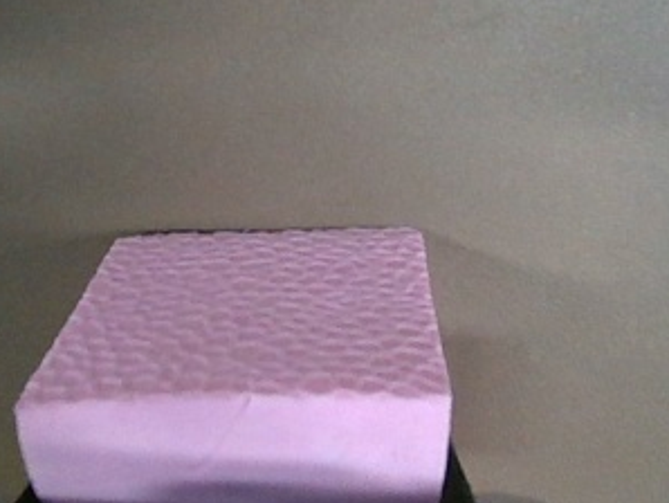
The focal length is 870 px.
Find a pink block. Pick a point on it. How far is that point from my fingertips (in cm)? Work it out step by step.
Where the fingertips would meet: pixel (259, 441), depth ≈ 16.4 cm
Pink block: pixel (234, 414), depth ≈ 11.4 cm
Ahead = object depth - fingertip depth = 11.4 - 16.4 = -5.0 cm
Right of the fingertips ≈ 0.0 cm
Down from the fingertips ≈ -2.2 cm
Total distance = √(ahead² + right² + down²) = √((-5.0)² + 0.0² + (-2.2)²) = 5.5 cm
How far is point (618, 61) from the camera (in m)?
0.158
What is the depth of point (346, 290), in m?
0.145
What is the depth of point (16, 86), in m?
0.169
